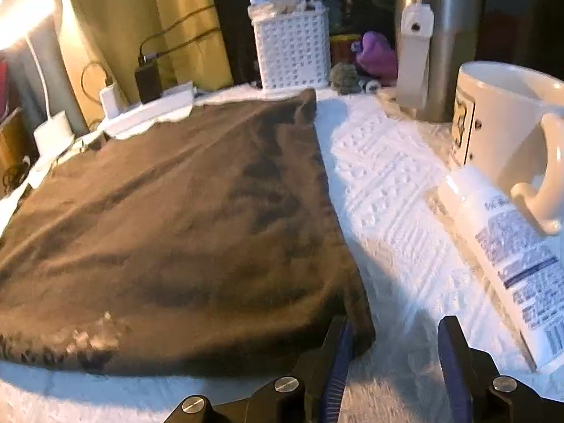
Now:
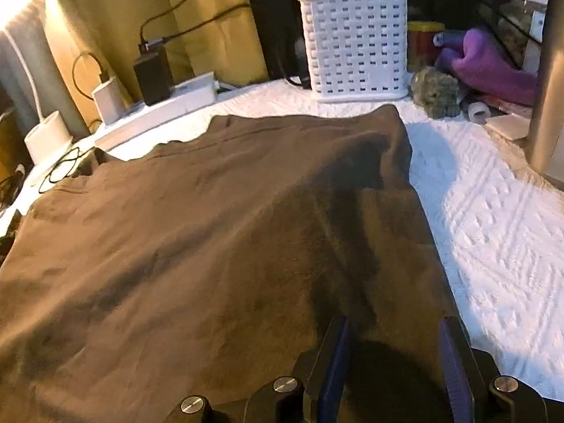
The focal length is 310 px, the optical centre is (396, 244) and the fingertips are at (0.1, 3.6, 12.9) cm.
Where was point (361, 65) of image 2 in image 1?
[294, 66]
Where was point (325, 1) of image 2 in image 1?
[269, 24]
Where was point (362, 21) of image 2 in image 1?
[293, 36]
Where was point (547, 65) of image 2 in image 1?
[396, 40]
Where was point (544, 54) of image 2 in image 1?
[396, 35]
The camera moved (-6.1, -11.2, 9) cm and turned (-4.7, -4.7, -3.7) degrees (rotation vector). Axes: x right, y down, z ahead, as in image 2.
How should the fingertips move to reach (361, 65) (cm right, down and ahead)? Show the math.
Same point in image 1: (294, 66)
Lens distortion: too large to triangulate
Depth ≈ 25.8 cm
Right of the camera ≈ -3.3 cm
Down from the camera ≈ -17.0 cm
Offset = (right, down, depth) − fingertips = (-3.3, -17.0, 25.8) − (0.1, 3.6, 12.9) = (-3.4, -20.6, 12.9) cm
Between the fingers? no
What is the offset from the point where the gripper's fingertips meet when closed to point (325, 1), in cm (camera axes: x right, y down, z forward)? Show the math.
Same point in image 1: (269, 24)
Lens distortion: too large to triangulate
Depth ≈ 20.3 cm
Right of the camera ≈ -6.2 cm
Down from the camera ≈ -21.2 cm
Offset = (right, down, depth) − fingertips = (-6.2, -21.2, 20.3) − (0.1, 3.6, 12.9) = (-6.3, -24.8, 7.4) cm
Between the fingers? no
